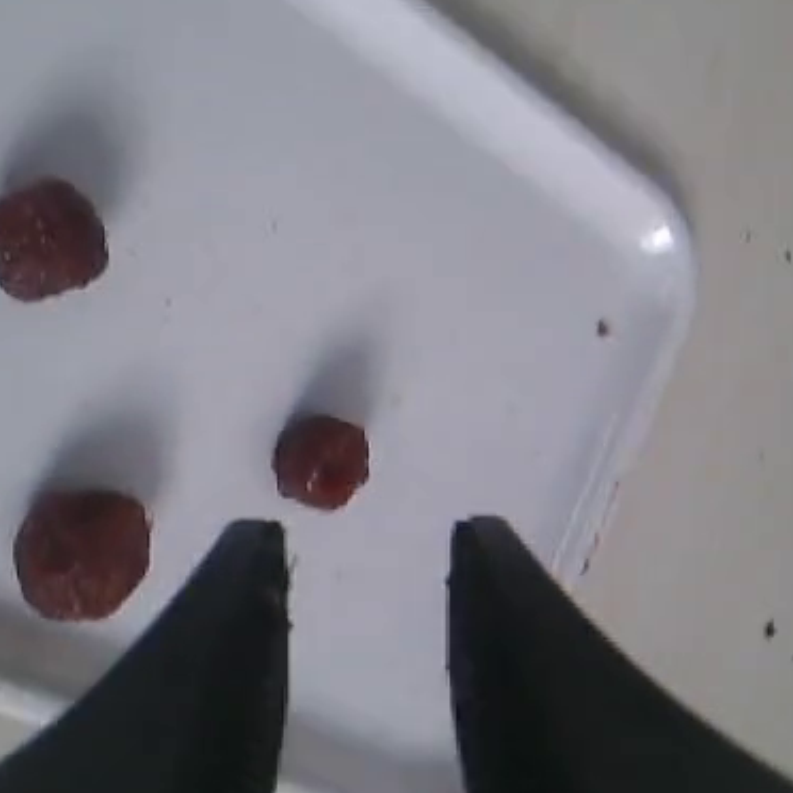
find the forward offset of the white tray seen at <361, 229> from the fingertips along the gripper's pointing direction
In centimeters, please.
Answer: 16.6 centimetres.
